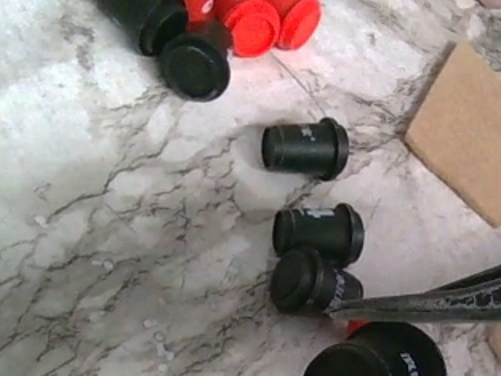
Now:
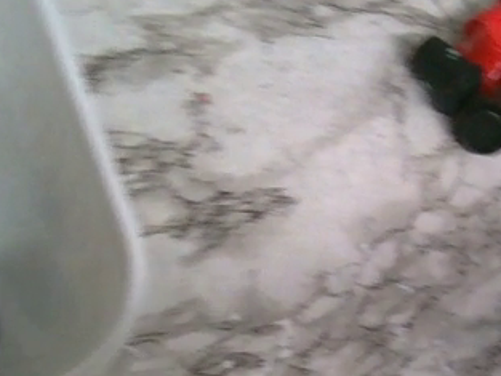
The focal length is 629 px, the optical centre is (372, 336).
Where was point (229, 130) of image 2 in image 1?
out of view
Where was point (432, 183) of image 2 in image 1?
[135, 137]
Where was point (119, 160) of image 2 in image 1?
out of view
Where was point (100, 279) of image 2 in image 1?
out of view
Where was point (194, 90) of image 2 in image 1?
out of view
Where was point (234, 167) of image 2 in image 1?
out of view
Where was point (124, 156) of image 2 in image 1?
out of view
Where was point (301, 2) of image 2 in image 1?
out of view
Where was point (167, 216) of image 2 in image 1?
out of view
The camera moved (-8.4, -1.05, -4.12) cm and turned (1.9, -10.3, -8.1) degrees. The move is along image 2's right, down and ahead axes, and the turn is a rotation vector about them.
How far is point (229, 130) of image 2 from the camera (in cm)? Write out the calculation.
In image 1: out of view, so can't triangulate
Depth ~ 32.4 cm
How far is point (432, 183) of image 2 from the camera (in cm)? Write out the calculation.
In image 1: (135, 137)
Lens distortion: small
With the camera's turn undone = (135, 137) rotated by (-1.9, 10.3, 8.1) degrees = (285, 146)
Parallax in x = 285 - 432 = -147 px
Pixels from centre = 285 - 372 = -87 px
Depth = (focal length * move right - pixels from centre * move ahead) / parallax = (629 * (-8.4) - (-87) * (-4.12)) / (-147) = (-5283.6 - 358.44) / (-147) = -5642.04 / (-147) = 38.4 cm
